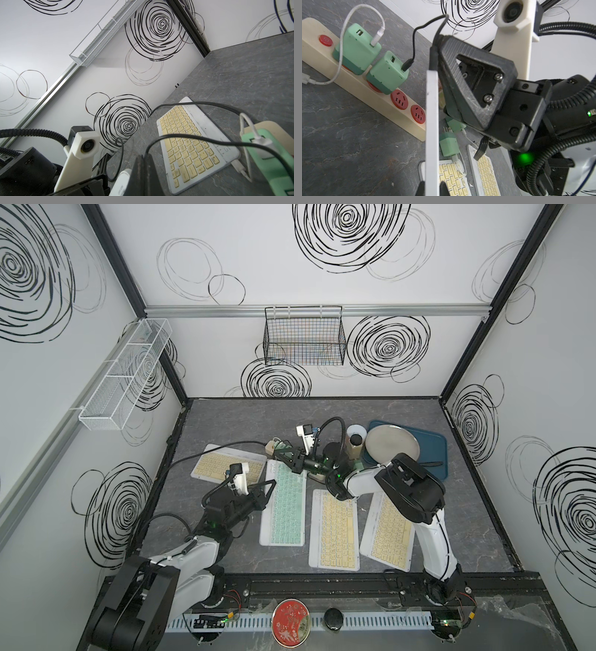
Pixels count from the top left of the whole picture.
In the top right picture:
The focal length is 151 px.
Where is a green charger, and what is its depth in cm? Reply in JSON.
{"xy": [387, 74], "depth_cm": 20.1}
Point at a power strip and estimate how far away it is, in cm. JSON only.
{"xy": [305, 34], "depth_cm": 17.8}
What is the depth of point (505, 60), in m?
0.131
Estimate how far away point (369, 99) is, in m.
0.228
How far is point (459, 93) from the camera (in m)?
0.119
